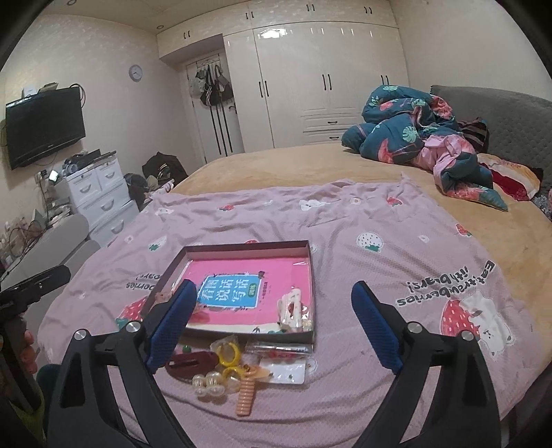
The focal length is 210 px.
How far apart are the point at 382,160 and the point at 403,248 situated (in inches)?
33.65

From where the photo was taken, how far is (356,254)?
41.3 centimetres

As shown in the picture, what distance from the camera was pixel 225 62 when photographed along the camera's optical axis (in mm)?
2466

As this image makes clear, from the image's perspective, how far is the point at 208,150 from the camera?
330.6 centimetres

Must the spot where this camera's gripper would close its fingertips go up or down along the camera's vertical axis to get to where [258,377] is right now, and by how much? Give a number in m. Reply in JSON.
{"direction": "down", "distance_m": 0.154}

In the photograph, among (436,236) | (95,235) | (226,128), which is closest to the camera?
(436,236)

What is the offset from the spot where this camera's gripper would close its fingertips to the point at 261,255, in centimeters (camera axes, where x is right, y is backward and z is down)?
(-2.8, -34.4, 2.8)

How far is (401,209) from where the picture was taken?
1.756 ft

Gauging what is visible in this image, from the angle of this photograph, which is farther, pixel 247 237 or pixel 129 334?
pixel 247 237

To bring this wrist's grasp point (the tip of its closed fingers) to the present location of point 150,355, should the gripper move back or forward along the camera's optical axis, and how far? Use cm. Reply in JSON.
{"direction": "back", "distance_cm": 6.9}

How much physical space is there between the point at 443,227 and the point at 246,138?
8.618 ft

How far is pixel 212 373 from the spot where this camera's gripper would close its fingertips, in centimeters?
19.9

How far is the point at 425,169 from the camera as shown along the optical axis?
86.2 centimetres

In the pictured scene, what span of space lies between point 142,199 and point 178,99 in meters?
2.128

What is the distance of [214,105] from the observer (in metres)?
2.871

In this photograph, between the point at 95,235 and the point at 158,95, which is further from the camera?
the point at 158,95

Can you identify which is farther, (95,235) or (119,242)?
(95,235)

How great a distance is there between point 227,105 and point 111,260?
121.88 inches

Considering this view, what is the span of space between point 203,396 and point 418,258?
0.444m

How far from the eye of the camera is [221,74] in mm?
2575

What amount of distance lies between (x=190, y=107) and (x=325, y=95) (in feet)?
7.041

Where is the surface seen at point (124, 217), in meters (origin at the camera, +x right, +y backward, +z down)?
(-1.192, -1.389, -0.070)

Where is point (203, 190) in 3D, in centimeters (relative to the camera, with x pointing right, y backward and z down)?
(-35.4, -100.9, -18.3)

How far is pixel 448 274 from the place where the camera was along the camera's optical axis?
298mm

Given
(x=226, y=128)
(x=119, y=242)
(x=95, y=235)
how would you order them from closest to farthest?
(x=119, y=242) → (x=95, y=235) → (x=226, y=128)

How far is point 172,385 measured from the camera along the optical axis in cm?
21.9

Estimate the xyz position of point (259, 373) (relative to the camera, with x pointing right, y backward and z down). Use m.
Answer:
(-0.018, -0.224, 0.188)
